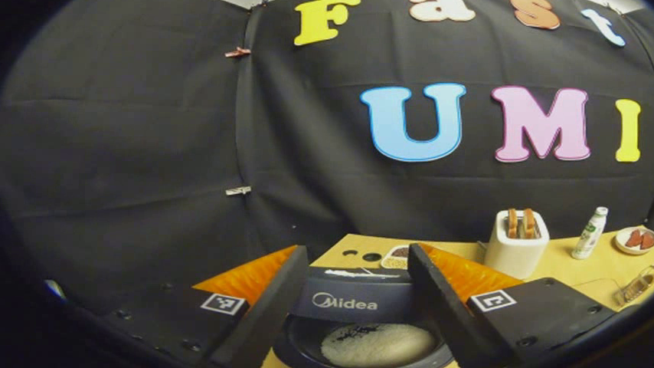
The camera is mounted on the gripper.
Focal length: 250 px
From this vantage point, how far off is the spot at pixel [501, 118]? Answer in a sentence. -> The distance between the lens and the spot at pixel [501, 118] is 58 cm.
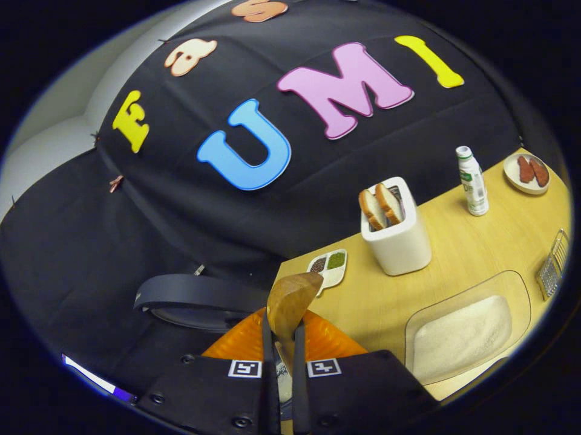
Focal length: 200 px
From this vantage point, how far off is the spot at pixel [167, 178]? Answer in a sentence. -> The distance between the lens and the spot at pixel [167, 178] is 68 cm.
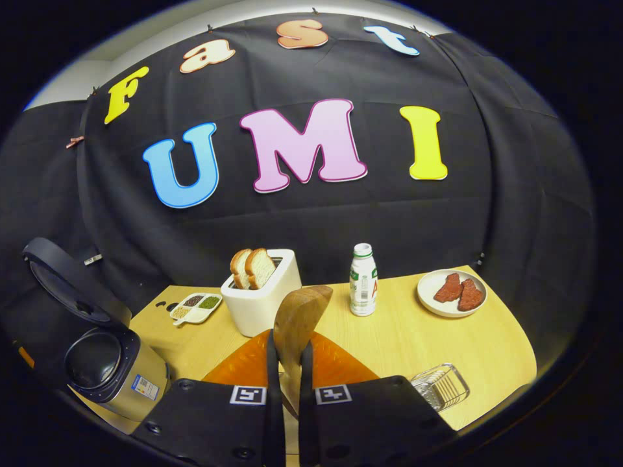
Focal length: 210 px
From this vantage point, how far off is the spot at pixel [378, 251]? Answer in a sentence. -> The distance between the lens and the spot at pixel [378, 251] is 73 cm.
